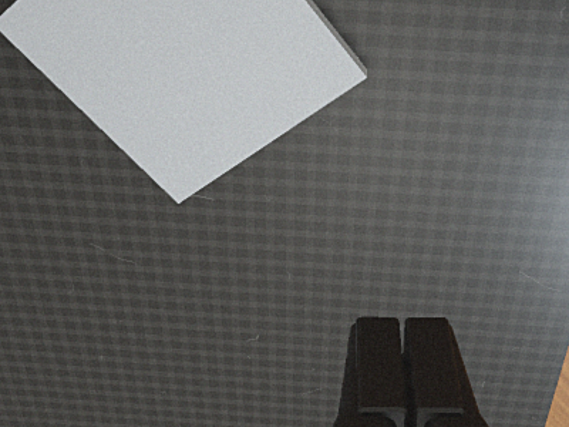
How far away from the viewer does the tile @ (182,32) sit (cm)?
28.3 centimetres
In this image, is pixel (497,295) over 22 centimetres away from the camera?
yep
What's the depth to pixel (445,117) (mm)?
299 millimetres
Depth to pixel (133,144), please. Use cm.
31.6 centimetres
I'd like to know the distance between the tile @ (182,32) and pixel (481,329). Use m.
0.203 metres
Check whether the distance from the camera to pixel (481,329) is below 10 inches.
nope
